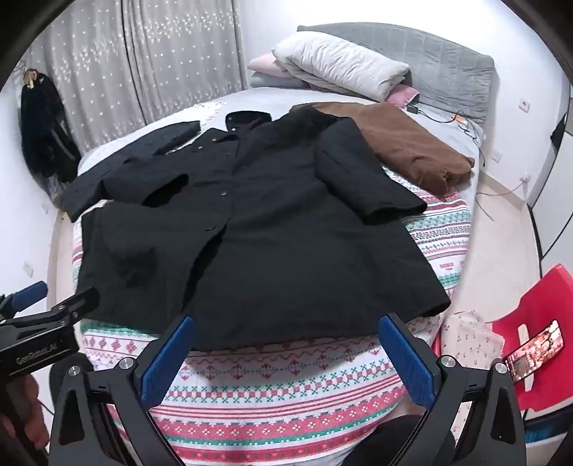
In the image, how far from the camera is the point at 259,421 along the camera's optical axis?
0.18 meters

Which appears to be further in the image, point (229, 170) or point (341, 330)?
point (229, 170)

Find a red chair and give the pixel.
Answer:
[546,377]

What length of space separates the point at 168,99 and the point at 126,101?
0.52 m

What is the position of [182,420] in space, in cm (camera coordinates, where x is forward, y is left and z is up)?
(17.4, 11.7, -19.0)

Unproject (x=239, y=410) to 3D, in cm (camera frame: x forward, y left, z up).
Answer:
(18.9, 5.1, -17.0)

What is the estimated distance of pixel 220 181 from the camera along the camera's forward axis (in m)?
0.47

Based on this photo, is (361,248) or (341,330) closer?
(341,330)

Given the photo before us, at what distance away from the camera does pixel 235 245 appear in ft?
0.96

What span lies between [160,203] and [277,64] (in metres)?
1.62

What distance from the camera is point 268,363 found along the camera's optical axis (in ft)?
0.74

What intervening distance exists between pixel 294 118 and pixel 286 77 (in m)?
1.29

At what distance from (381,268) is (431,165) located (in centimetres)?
37.5

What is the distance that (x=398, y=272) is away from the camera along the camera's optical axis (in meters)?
0.27

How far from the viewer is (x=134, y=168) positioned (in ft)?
1.55

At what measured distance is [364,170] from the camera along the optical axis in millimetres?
399

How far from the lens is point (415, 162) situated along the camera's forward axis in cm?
45.6

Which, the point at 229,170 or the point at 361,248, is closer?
the point at 361,248
